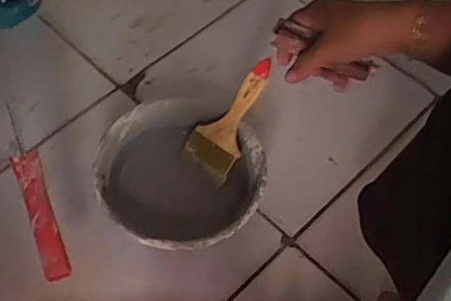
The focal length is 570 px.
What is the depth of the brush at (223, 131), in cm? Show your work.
Opposite edges: (270, 58), (202, 165)
Actual size across the view ≈ 15.9 cm
Size in the image = √((270 − 202)² + (165 − 58)²) = 127 px
Depth = focal length × actual size ÷ size in the image = 570 × 15.9 ÷ 127 = 71.4 cm
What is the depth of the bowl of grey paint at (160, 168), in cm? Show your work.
Opposite edges: (93, 171), (267, 171)
Actual size across the view ≈ 21.7 cm
Size in the image = 267 − 93 = 174 px
Depth = focal length × actual size ÷ size in the image = 570 × 21.7 ÷ 174 = 71.1 cm
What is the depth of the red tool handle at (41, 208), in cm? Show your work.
Opposite edges: (23, 153), (61, 280)
Actual size across the view ≈ 14.2 cm
Size in the image = √((61 − 23)² + (280 − 153)²) = 133 px
Depth = focal length × actual size ÷ size in the image = 570 × 14.2 ÷ 133 = 60.9 cm
